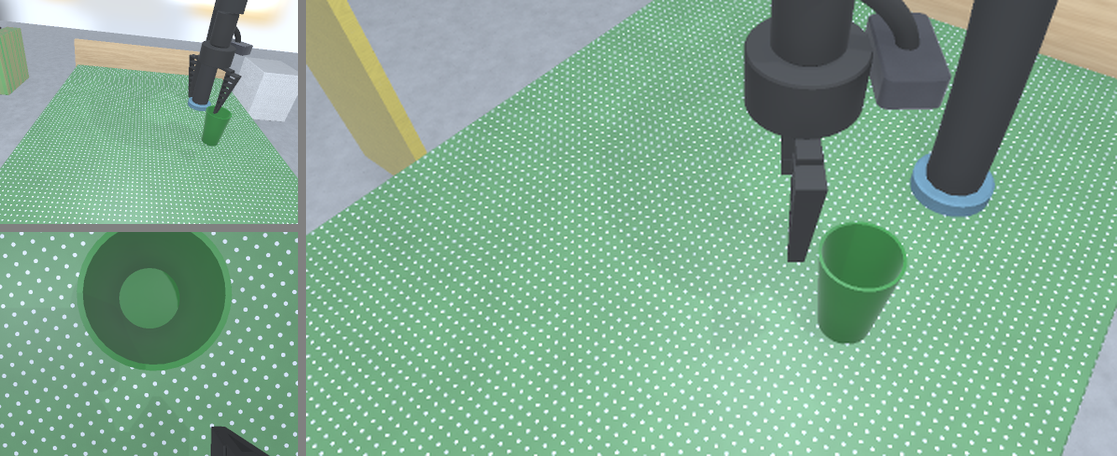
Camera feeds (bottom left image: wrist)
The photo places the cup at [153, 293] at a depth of 28 cm.
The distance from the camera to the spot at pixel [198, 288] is 22 cm.
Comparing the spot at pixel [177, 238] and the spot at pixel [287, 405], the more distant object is the spot at pixel [287, 405].
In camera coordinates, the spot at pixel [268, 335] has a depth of 28 cm.
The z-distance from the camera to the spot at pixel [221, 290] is 18 cm.
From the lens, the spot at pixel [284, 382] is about 29 cm away.
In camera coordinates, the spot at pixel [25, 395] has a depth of 29 cm.
